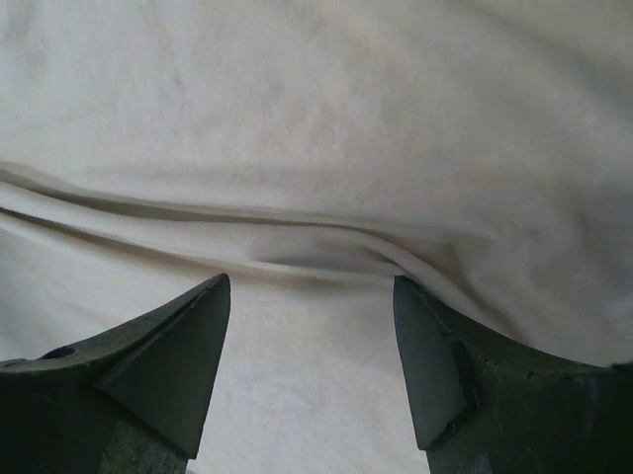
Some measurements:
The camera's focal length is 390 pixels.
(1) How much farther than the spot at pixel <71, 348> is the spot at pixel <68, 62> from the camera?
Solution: 107 mm
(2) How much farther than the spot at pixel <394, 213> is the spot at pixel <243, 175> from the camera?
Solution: 25 mm
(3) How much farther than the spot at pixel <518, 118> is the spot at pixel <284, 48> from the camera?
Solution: 24 mm
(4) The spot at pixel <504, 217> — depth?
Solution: 122 mm
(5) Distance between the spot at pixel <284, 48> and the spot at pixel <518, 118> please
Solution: 80 mm
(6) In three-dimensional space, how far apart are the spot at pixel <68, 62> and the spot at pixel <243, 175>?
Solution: 111 mm
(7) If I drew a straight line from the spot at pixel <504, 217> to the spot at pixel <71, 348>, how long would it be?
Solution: 121 mm
